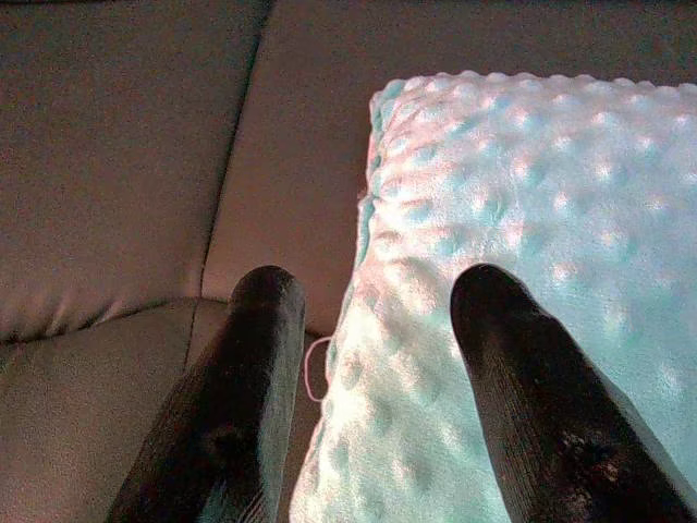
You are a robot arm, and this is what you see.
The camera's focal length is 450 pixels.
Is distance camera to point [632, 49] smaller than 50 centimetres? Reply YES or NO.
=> YES
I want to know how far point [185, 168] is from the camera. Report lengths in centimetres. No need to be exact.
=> 28 centimetres
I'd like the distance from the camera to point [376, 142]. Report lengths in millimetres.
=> 229 millimetres
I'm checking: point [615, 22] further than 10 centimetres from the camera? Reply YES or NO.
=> YES
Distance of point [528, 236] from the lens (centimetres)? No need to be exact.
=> 14 centimetres
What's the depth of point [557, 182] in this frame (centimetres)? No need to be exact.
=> 15 centimetres
